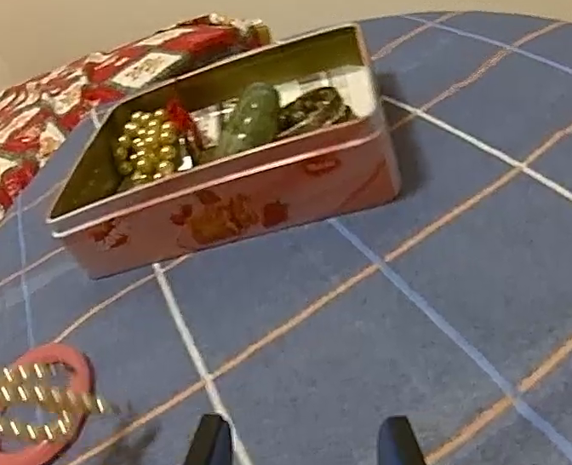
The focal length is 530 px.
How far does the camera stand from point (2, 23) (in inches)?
79.89

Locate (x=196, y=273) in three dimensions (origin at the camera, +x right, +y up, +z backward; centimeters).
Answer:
(-4.8, -2.1, -27.4)

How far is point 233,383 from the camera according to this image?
0.692 feet

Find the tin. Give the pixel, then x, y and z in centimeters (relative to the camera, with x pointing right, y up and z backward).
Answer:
(243,221), at (-2.3, 0.6, -27.4)

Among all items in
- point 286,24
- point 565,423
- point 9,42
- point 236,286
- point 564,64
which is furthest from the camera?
point 9,42

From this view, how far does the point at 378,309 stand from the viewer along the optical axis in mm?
213

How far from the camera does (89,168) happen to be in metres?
0.346

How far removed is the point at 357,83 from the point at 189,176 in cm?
16.3

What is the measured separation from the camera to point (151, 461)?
0.638ft

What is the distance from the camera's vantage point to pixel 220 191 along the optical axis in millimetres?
263

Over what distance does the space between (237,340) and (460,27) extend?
0.305 metres

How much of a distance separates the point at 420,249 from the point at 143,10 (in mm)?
1820

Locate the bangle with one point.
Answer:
(38, 417)

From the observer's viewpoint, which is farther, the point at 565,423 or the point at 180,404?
the point at 180,404

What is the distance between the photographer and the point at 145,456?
19.7cm

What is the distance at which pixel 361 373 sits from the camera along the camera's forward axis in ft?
0.632

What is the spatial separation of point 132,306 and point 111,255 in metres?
0.039

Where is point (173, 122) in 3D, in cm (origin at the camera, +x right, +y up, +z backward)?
(-8.0, 8.0, -36.4)

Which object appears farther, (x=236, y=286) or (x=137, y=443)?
(x=236, y=286)
